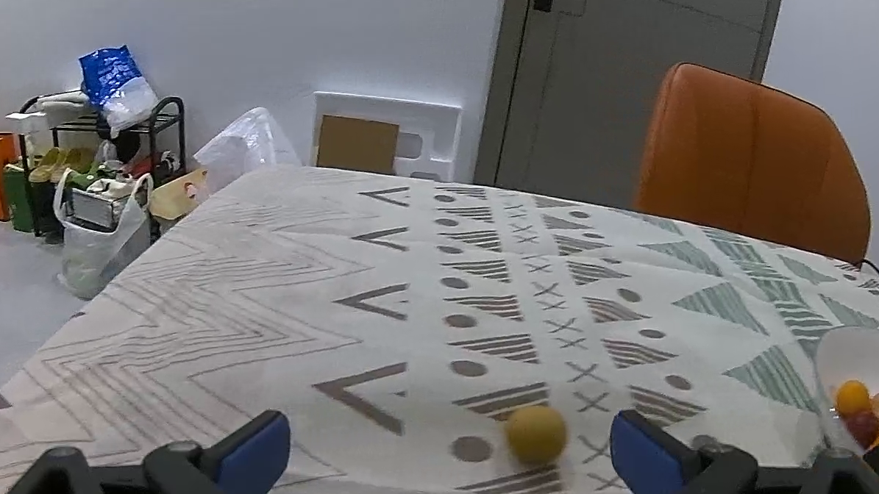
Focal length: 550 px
Operator: how wide would u say the small yellow fruit seen at [538, 434] is
Robot: 27 millimetres
Operator: How far from the camera would you say the small yellow fruit seen at [538, 434] is?
(A) 231 millimetres (B) 403 millimetres
Robot: (A)
